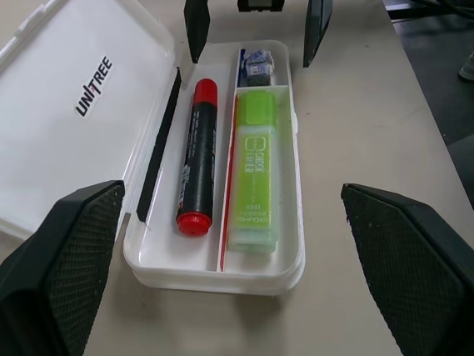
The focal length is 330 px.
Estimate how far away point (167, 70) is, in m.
0.254
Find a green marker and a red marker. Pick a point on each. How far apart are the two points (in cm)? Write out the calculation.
Green marker: at (252, 168), depth ≈ 18.3 cm
Red marker: at (196, 156), depth ≈ 19.3 cm
Offset in the image plane ≈ 3.3 cm
Depth offset = 19.3 − 18.3 = 1.0 cm
Straight-line distance = √(offset in the image plane² + depth offset²) = √(3.3² + 1.0²) = 3.4 cm
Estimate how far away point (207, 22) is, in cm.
25.5
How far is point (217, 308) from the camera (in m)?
0.158
